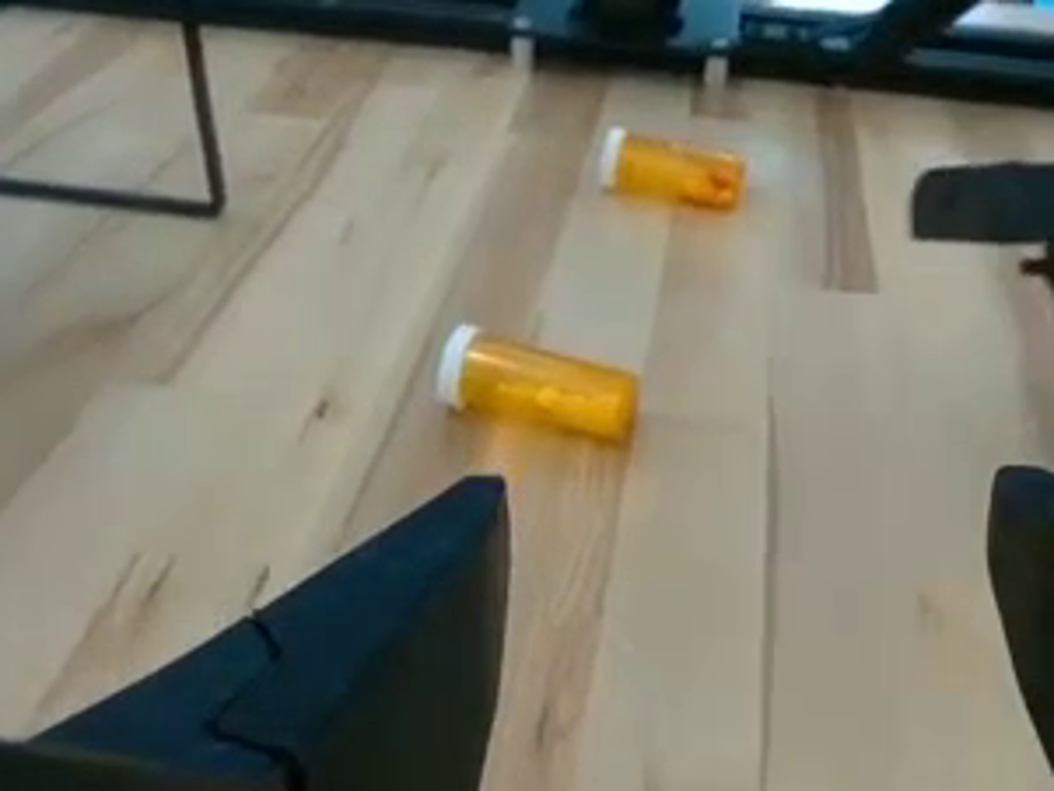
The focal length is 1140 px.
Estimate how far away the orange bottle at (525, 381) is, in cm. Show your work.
True size ≈ 6.5 cm
Edges: (439, 361), (637, 407)
Size in the image = sqrt((637 - 439)^2 + (407 - 361)^2) = 203 px
Distance = focal length * true size / size in the image = 1140 * 6.5 / 203 = 36.5 cm
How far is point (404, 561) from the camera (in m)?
0.084
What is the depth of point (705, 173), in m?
0.503
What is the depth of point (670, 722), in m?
0.282
